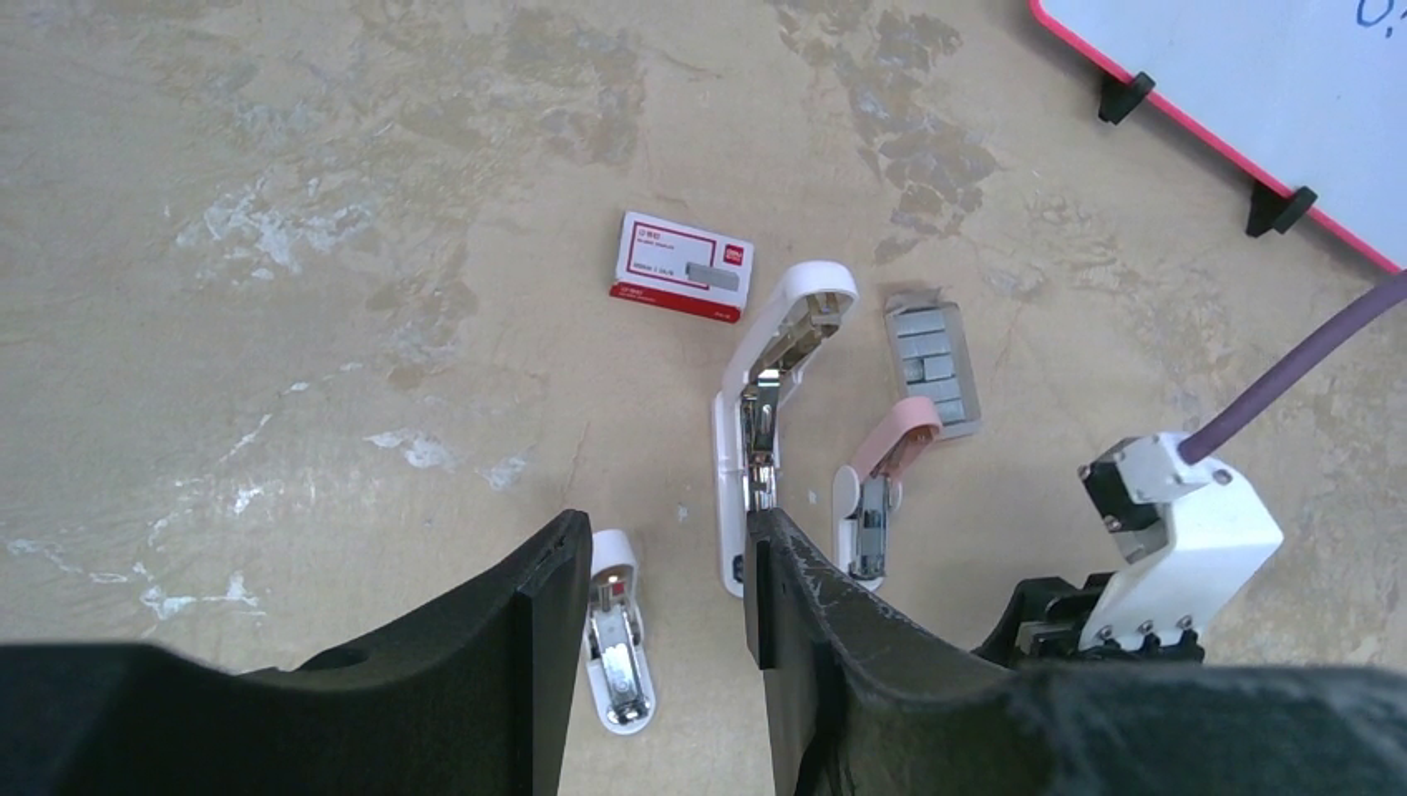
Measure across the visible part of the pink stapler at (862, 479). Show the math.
True size ≈ 3.5 cm
Edge pixels: (837, 470), (901, 494)
Size in pixels = √((901 - 837)² + (494 - 470)²) = 68 px
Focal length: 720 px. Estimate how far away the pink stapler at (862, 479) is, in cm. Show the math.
Depth = focal length × true size / size in pixels = 720 × 3.5 / 68 = 37.1 cm
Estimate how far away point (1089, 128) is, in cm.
47.5
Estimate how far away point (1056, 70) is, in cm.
47.3
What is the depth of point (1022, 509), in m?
0.418
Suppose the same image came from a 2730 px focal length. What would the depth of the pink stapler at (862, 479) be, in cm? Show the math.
Depth = focal length × true size / size in pixels = 2730 × 3.5 / 68 = 140.5 cm
